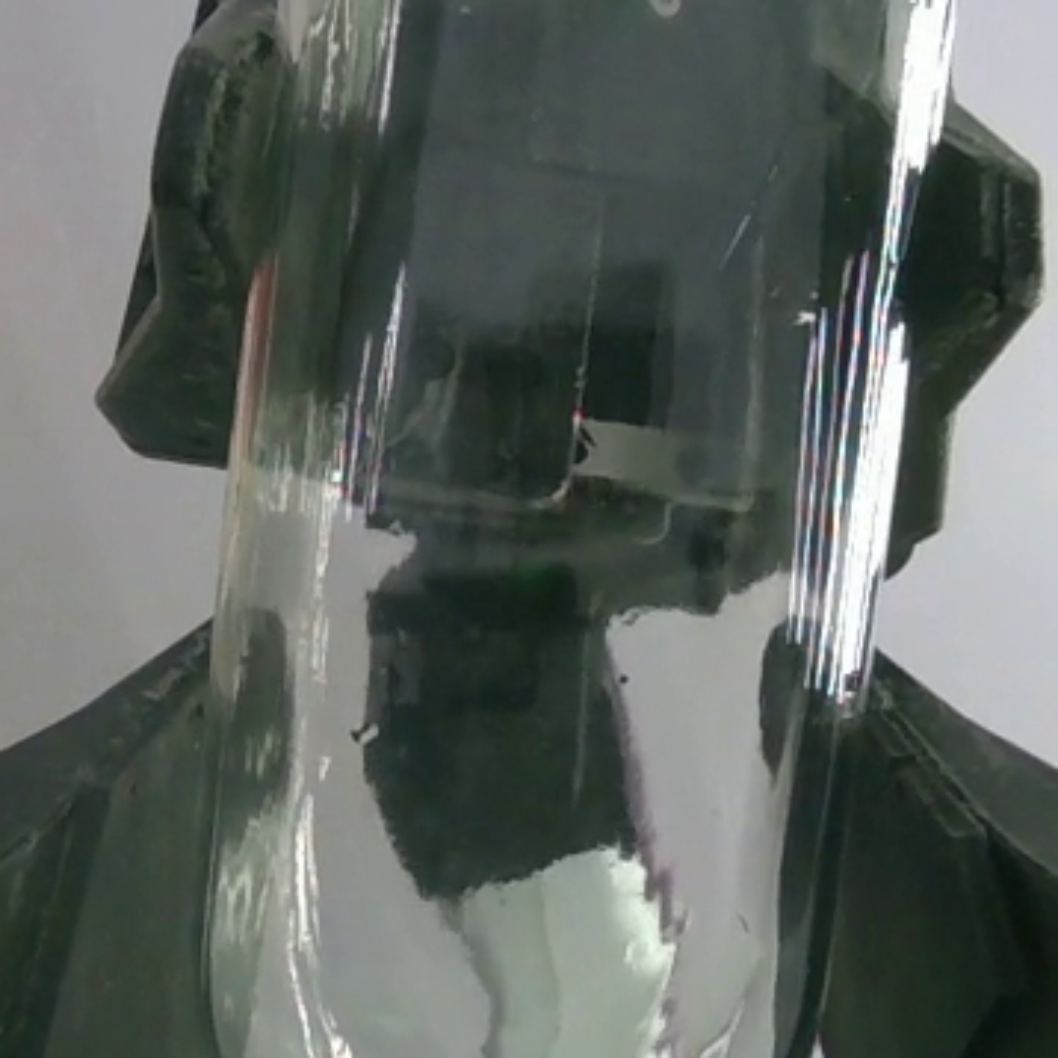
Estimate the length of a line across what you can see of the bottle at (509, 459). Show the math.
Actual size ≈ 5.9 cm
Edge pixels: (234, 430), (889, 500)
Size in pixels = √((889 − 234)² + (500 − 430)²) = 659 px
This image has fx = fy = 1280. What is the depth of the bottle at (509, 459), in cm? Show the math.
Depth = focal length × actual size ÷ size in pixels = 1280 × 5.9 ÷ 659 = 11.5 cm
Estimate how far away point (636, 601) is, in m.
0.107
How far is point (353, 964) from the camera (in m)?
0.107
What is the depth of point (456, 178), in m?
0.108
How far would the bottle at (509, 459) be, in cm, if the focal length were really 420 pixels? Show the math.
Depth = focal length × actual size ÷ size in pixels = 420 × 5.9 ÷ 659 = 3.8 cm
